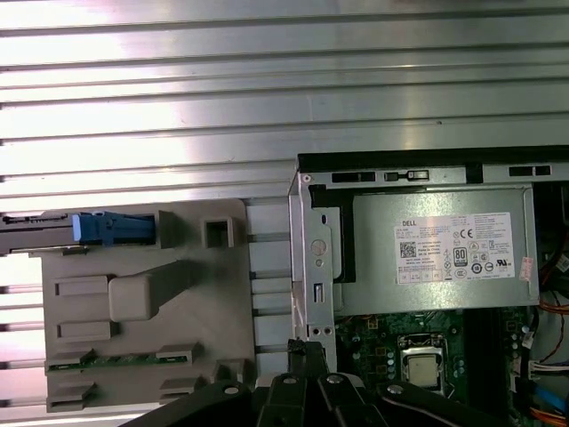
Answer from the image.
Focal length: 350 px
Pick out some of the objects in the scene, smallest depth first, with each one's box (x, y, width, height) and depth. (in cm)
- square CPU chip: [407, 354, 32, 34], 35.6 cm
- green motherboard: [335, 307, 198, 119], 35.8 cm

